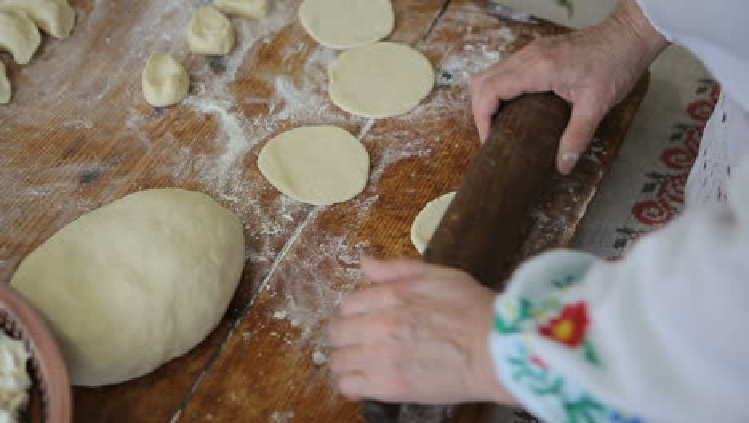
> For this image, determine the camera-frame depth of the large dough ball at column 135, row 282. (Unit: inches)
36.5 inches
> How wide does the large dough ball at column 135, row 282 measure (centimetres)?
13.6 centimetres
